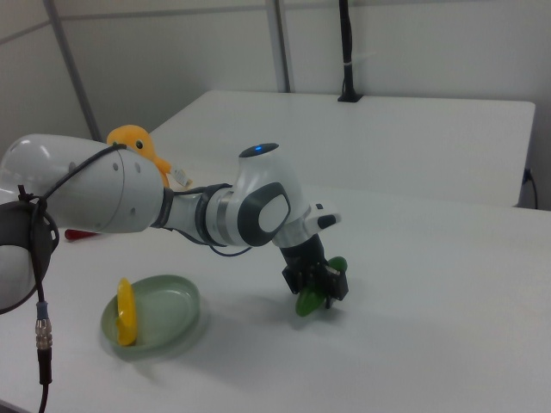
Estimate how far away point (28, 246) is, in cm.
50.4
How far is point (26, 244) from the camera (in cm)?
50.1
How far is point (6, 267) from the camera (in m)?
0.484
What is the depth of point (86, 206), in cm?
58.5
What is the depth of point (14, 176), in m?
0.549
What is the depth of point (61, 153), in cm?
56.6
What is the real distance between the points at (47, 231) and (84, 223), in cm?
6.6
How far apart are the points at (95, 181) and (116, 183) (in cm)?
2.6
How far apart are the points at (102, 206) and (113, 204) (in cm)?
1.3
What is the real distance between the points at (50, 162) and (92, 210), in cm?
7.1
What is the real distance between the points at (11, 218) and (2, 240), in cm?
2.7
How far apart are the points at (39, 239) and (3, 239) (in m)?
0.039
